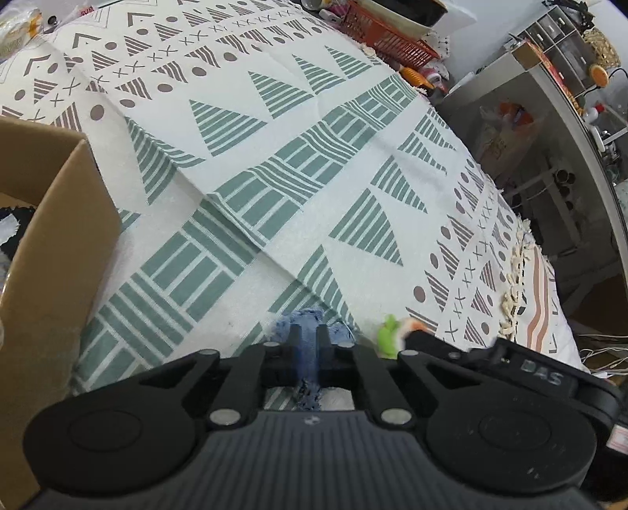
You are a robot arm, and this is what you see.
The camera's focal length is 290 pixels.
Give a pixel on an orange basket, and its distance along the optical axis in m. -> (387, 35), 0.38 m
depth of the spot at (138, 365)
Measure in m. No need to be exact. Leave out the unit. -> 0.15
